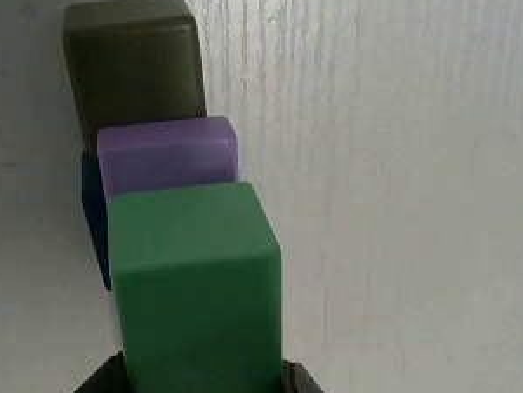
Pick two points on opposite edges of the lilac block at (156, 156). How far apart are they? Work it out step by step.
Real size ≈ 3.0 cm
Opposite edges: (100, 164), (236, 145)
Size in pixels = √((236 - 100)² + (164 - 145)²) = 137 px
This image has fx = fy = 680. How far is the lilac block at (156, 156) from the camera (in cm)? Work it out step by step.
Distance from the camera = focal length · real size / size in pixels = 680 · 3.0 / 137 = 14.9 cm
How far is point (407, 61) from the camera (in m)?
0.189
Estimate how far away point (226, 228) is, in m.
0.128
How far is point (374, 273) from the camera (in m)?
0.227
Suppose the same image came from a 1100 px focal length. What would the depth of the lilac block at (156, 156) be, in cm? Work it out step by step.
Distance from the camera = focal length · real size / size in pixels = 1100 · 3.0 / 137 = 24.1 cm
